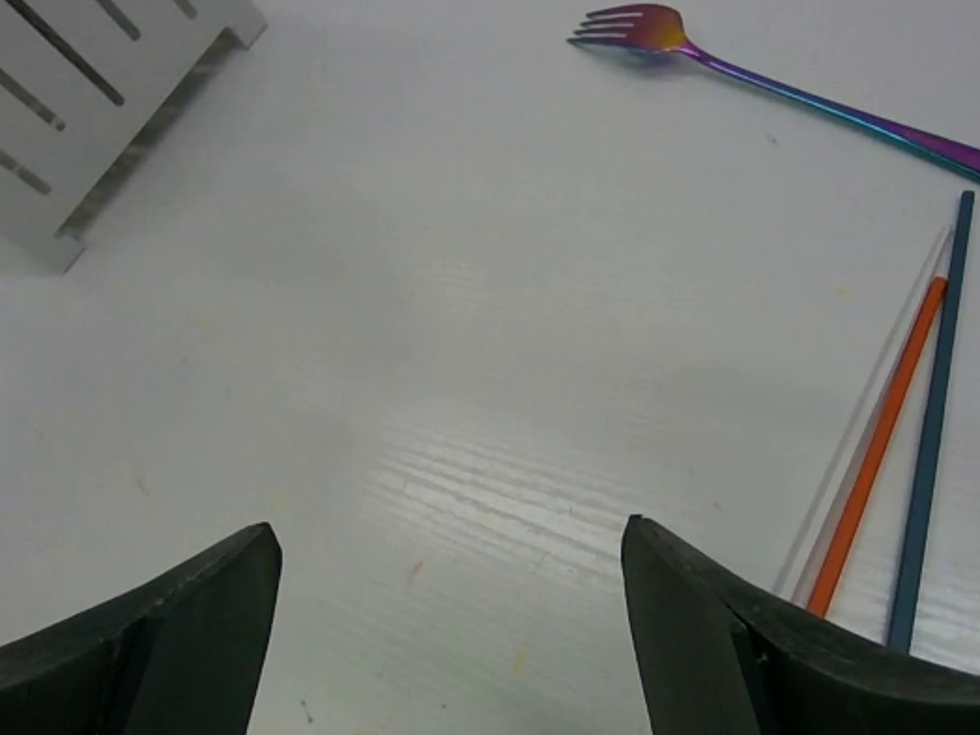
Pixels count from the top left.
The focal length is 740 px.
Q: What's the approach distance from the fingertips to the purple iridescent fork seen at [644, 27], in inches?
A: 10.3
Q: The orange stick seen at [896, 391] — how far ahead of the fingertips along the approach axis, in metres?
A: 0.094
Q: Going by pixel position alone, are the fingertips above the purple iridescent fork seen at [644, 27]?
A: no
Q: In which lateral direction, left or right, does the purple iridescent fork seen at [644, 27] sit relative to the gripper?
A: right
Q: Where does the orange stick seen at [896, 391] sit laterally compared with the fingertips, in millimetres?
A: right: 150
